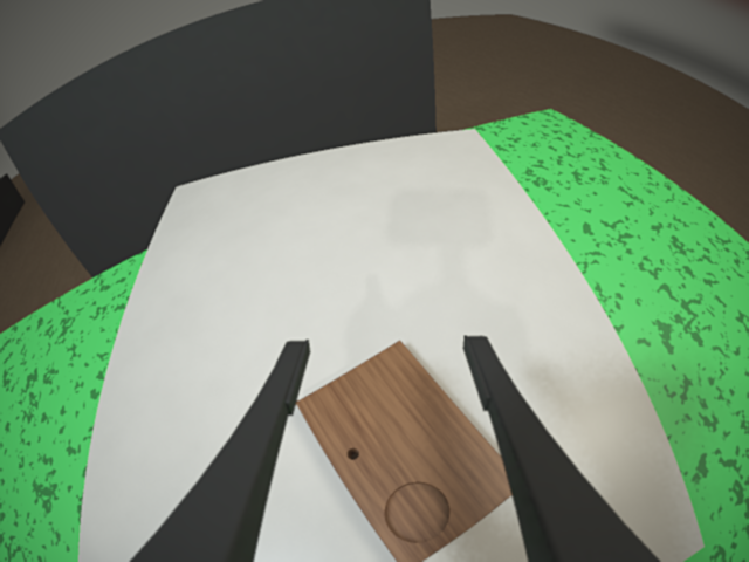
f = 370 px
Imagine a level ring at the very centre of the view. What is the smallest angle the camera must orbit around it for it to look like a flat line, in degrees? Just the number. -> 48
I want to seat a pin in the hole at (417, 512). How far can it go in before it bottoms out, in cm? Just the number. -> 0.4
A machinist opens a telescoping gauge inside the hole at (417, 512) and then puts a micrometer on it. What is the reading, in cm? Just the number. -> 2.6
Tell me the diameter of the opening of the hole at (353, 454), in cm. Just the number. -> 0.5
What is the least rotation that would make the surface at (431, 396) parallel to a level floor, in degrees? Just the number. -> 0
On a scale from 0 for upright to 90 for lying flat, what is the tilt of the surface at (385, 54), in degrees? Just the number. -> 0
